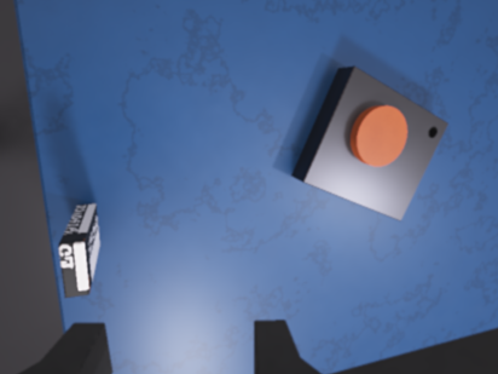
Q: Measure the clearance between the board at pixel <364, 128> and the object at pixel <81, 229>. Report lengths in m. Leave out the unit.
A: 0.13
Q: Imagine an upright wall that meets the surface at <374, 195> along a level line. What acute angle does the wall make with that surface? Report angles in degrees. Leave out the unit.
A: 90
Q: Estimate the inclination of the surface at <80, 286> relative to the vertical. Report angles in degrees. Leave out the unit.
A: 88
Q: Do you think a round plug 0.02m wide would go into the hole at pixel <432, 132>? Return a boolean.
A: false
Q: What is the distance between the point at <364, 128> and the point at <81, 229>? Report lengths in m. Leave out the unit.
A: 0.18
